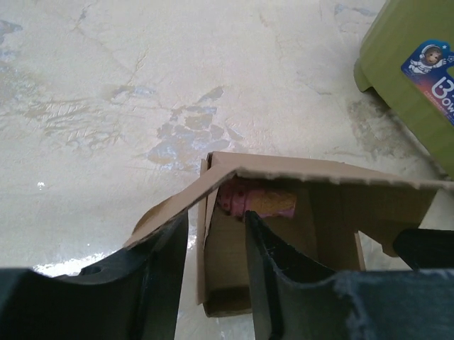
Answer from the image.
Query: How far is the blue cartoon sticker in front of your fingers, counting only the gripper's forward direction? Use cm. Reply in plain English.
Result: Along the gripper's pointing direction, the blue cartoon sticker lies ahead of the fingertips by 15.0 centimeters.
Query: Is the box at (344, 200) sitting left or right of the fingertips? Reply in plain English.
Result: The box at (344, 200) lies to the gripper's right.
Query: How far in front of the tool tip does the box at (344, 200) sit along the gripper's axis, ignoring sideways offset? Use cm. Reply in plain English.
Result: Along where the gripper points, the separation between its tips and the box at (344, 200) is 4.1 centimeters.
Query: what sideways move puts the gripper in line with the pink ice-cream toy? Use cm. Reply in plain English.
Result: Measured sideways from the fingers, the position of the pink ice-cream toy is 1.6 centimeters right.
Query: how far forward must the claw go to be level with the pink ice-cream toy
Use cm. Reply in plain English.
Result: Moving straight along its axis, the tool tip reaches the level of the pink ice-cream toy after 5.9 centimeters.
Query: left shift needed to align gripper with the blue cartoon sticker?
Result: no
